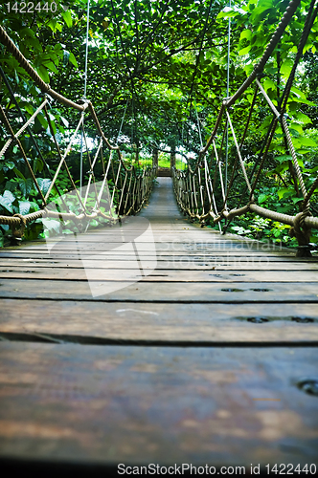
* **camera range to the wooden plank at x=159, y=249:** 1.217 m.
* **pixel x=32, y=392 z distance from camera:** 0.424 m.
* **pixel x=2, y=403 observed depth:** 0.411 m.
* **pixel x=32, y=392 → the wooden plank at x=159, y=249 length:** 0.819 m.
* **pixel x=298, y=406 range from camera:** 0.407 m.
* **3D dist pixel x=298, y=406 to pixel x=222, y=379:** 0.088 m.
